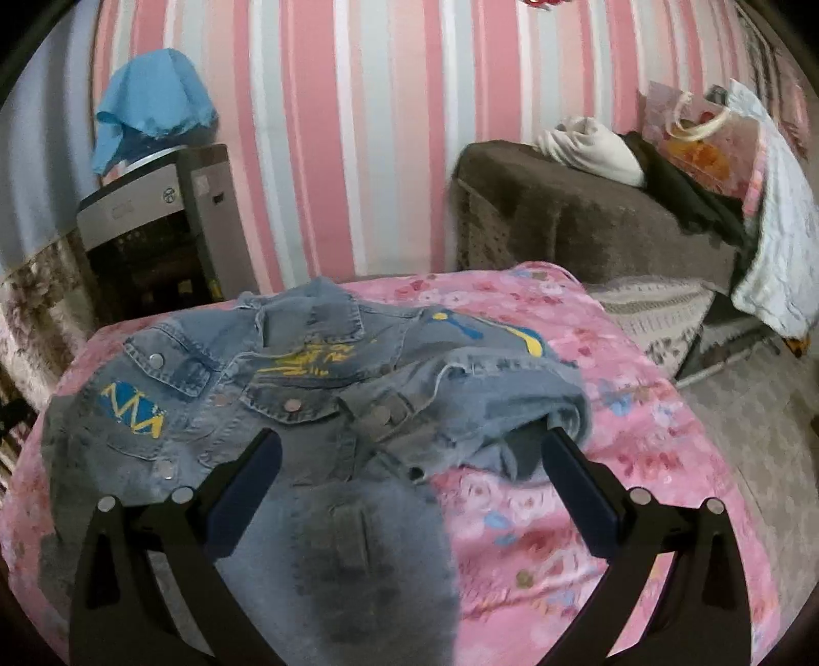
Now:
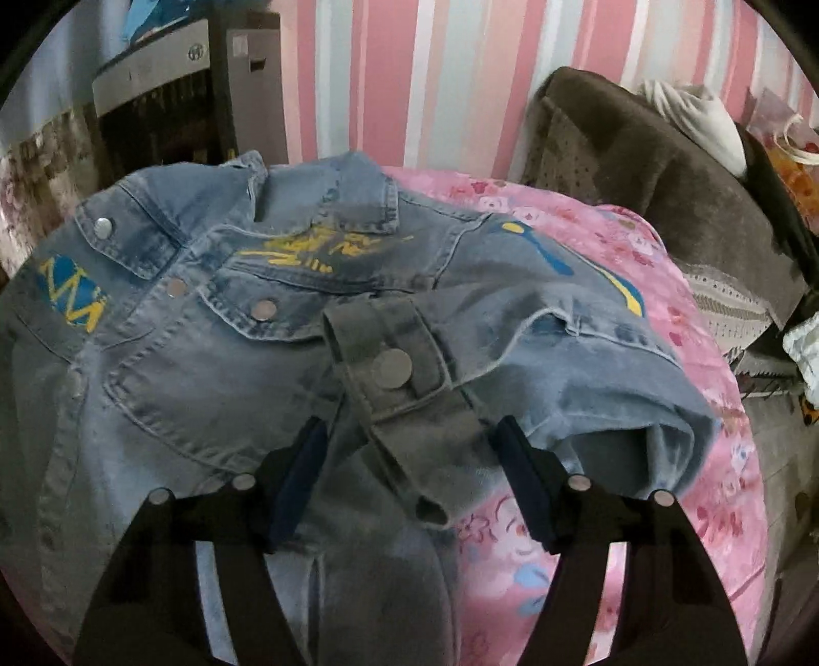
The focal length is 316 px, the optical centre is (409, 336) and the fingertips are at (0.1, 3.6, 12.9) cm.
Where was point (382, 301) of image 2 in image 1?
[366, 384]
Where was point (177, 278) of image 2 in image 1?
[220, 394]
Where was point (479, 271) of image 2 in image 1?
[421, 352]
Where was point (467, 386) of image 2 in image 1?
[422, 414]
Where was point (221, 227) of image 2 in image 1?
[243, 354]
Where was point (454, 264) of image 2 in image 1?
[405, 352]
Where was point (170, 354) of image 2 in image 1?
[236, 440]
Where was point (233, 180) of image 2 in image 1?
[244, 318]
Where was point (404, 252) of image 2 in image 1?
[372, 351]
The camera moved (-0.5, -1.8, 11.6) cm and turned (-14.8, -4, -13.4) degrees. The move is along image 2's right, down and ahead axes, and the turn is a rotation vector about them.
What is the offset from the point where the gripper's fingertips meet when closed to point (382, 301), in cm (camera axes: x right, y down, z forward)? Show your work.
In image 1: (366, 384)
Lens distortion: small
Without the rotation = (366, 384) rotated by (14.8, 4, 13.4) degrees = (388, 294)
Shift in y = 294 - 301 = -7 px, too small to triangulate
Depth: about 13.4 cm
Right of the camera = (x - centre x) * depth / focal length = (382 - 409) * 13.4 / 316 = -1.1 cm
Down from the camera = (y - centre y) * depth / focal length = (301 - 336) * 13.4 / 316 = -1.5 cm
Offset = (right, down, depth) - fingertips = (-1.1, -1.5, 13.4) - (0.1, 3.6, 12.9) = (-1.2, -5.1, 0.5) cm
Is that point where the fingertips would close? no
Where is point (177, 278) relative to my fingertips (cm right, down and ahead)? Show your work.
In image 1: (220, 394)
Lens distortion: too large to triangulate
Depth: about 19.1 cm
Right of the camera: about -17.9 cm
Down from the camera: about -4.4 cm
Offset = (right, down, depth) - fingertips = (-17.9, -4.4, 19.1) - (0.1, 3.6, 12.9) = (-18.0, -8.0, 6.2) cm
Is that point where the fingertips would close? no
